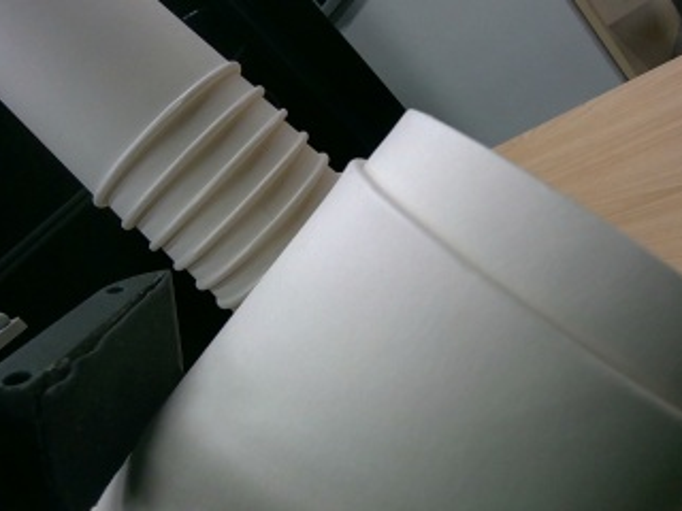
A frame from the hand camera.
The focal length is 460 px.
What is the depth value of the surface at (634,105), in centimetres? 38.9 cm
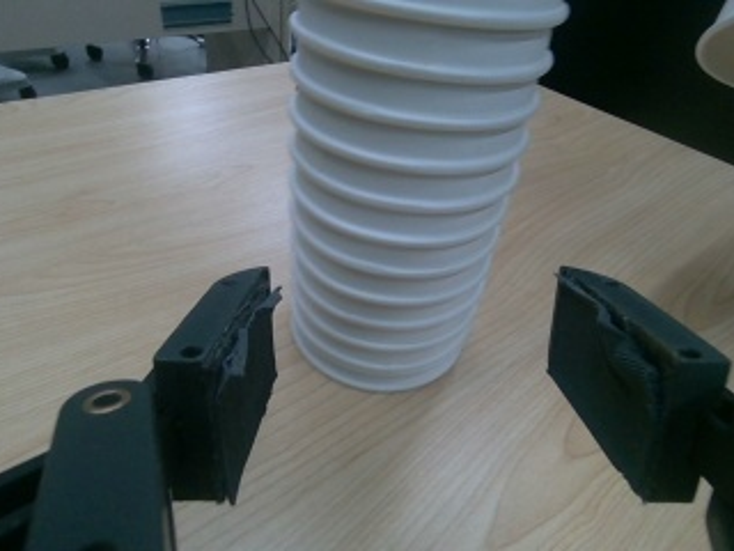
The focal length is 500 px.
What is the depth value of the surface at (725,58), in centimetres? 23.2 cm
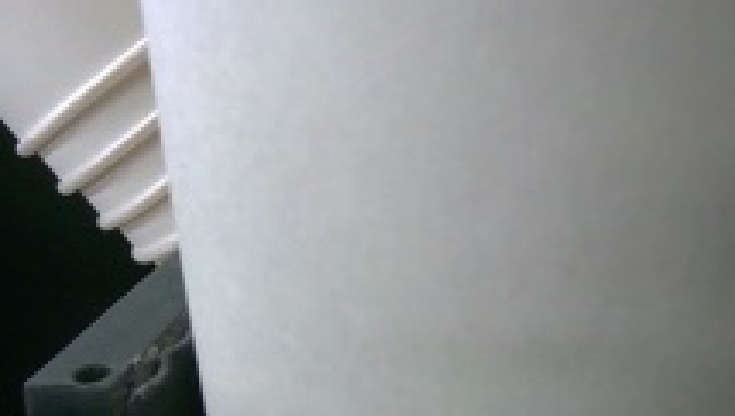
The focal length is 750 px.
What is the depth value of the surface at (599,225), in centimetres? 4.3 cm
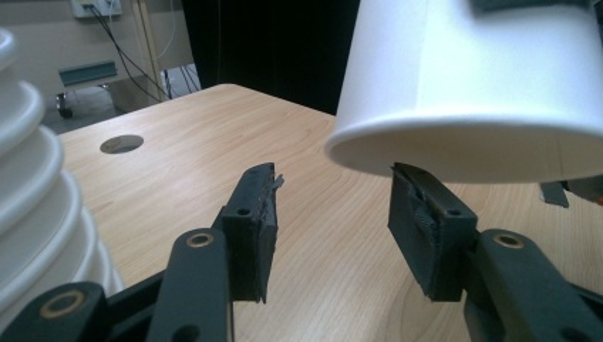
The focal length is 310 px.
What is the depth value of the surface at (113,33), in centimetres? 129.9 cm
